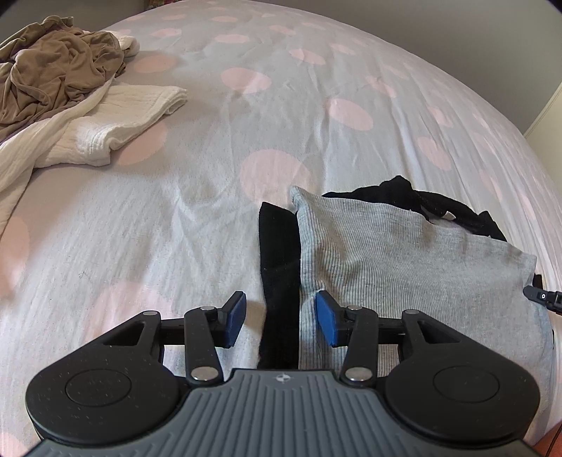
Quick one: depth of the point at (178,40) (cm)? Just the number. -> 36.0
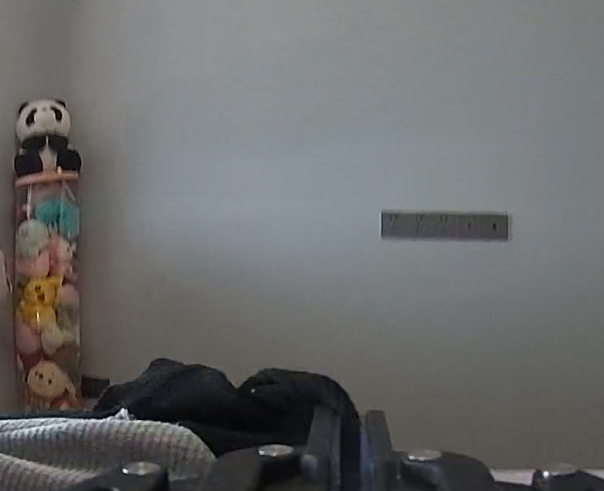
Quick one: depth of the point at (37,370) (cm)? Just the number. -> 215.1
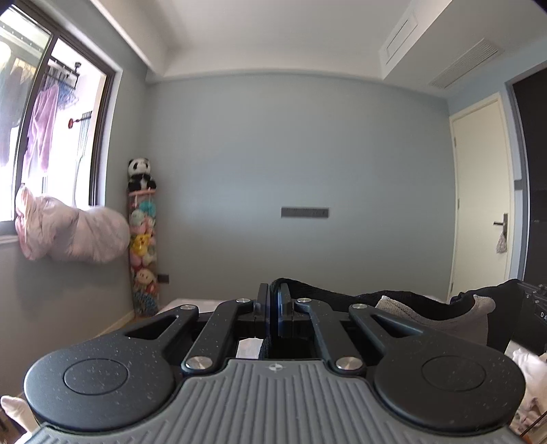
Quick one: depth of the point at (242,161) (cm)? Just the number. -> 218.0
